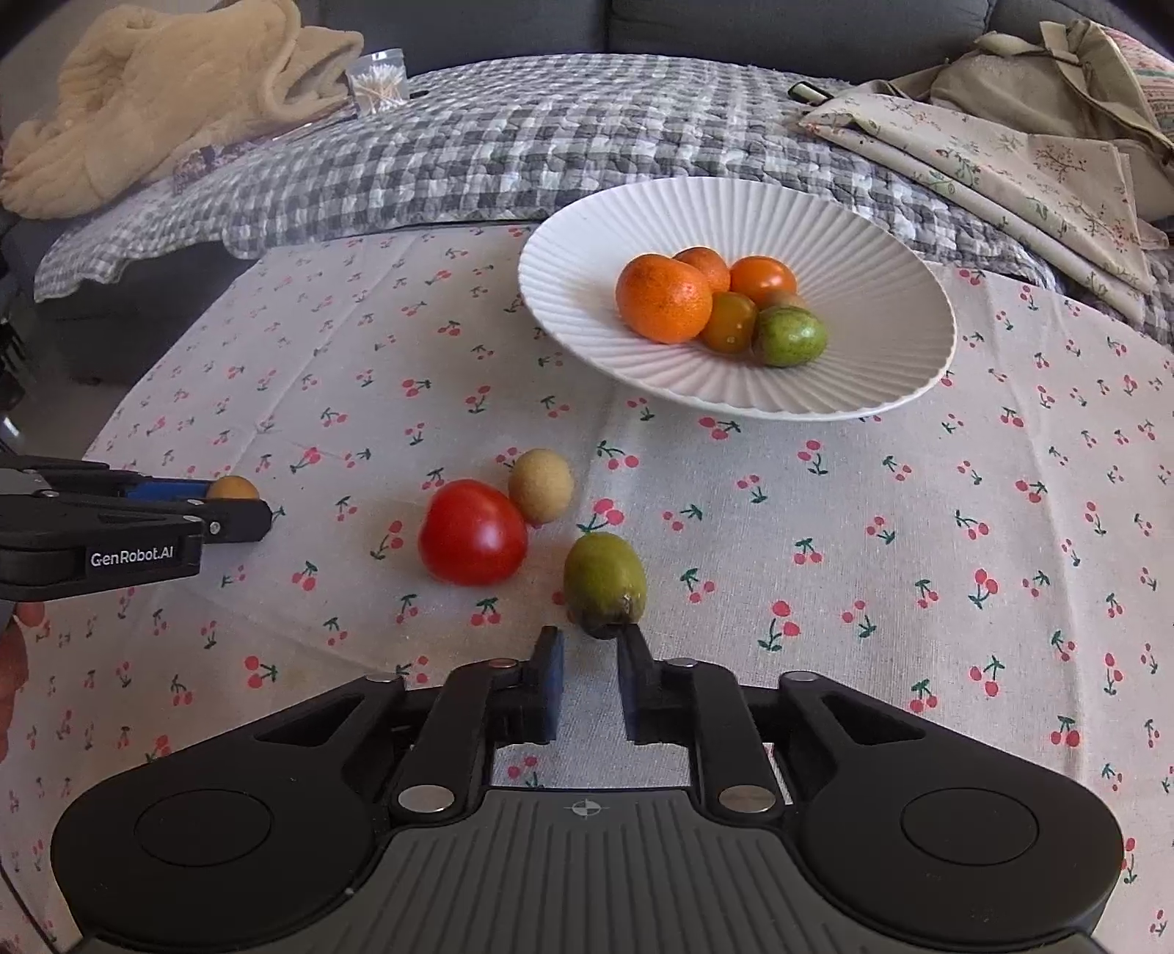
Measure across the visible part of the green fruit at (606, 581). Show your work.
Actual size: about 2.7 cm
Edge pixels: (565, 602), (641, 564)
Size in pixels = sqrt((641 - 565)^2 + (602 - 564)^2) = 85 px
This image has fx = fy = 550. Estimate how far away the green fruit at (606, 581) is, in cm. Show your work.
Distance from the camera = focal length * actual size / size in pixels = 550 * 2.7 / 85 = 17.5 cm
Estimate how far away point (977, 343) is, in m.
0.252
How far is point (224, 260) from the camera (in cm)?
45.4
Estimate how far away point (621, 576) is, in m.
0.165
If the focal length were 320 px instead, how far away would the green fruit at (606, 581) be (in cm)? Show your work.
Distance from the camera = focal length * actual size / size in pixels = 320 * 2.7 / 85 = 10.2 cm
